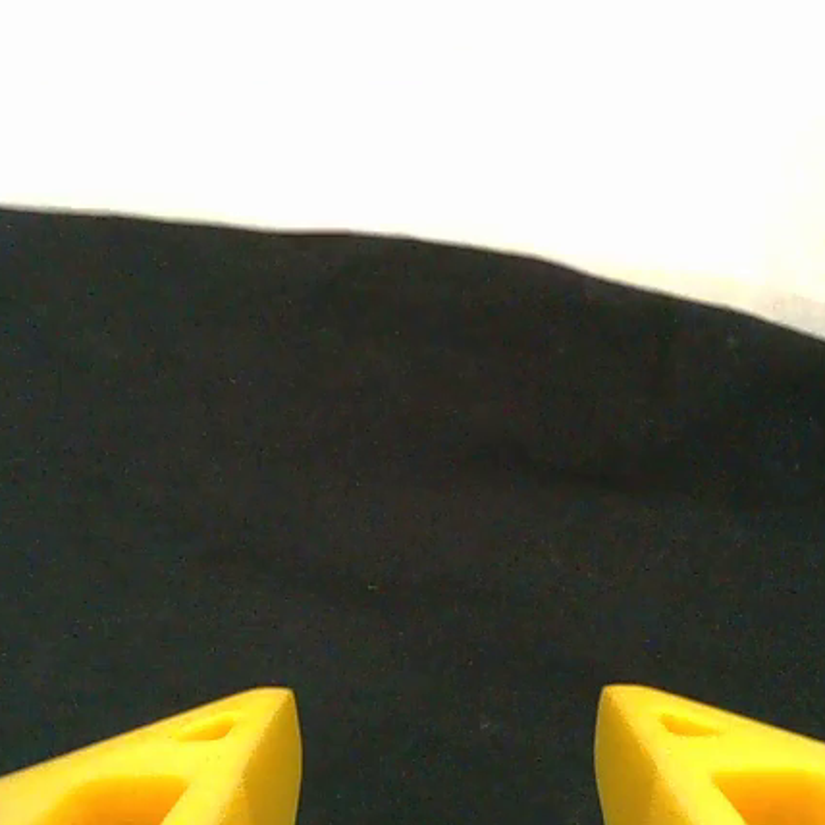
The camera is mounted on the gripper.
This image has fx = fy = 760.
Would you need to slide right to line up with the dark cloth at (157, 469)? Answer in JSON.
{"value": false}
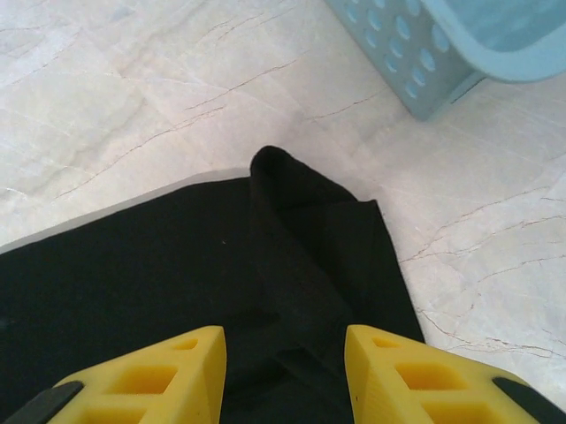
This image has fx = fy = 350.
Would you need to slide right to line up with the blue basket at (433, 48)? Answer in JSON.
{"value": true}
